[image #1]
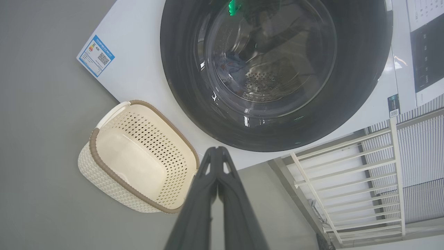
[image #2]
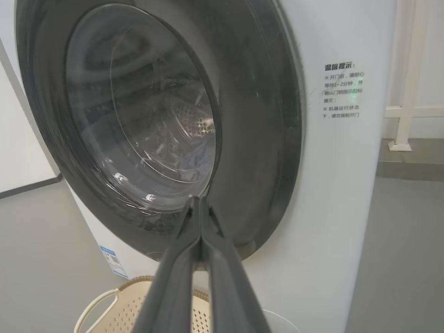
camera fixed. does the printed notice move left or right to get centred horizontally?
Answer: left
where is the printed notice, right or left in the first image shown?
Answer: left
